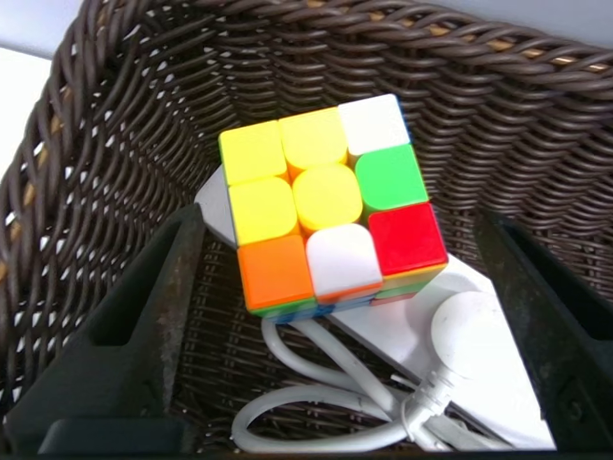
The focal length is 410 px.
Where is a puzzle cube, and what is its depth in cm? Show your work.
Pixel: (327, 199)
Opposite edges: (235, 231), (424, 191)
Apparent size = sqrt((424 - 235)^2 + (231 - 191)^2) = 193 px
True size ≈ 5.5 cm
Depth = focal length * true size / apparent size = 410 * 5.5 / 193 = 11.7 cm
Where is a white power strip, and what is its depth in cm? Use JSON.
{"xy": [409, 332], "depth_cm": 15.5}
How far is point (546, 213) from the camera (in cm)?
20.1
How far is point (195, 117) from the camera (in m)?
0.177
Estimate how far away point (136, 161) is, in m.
0.153
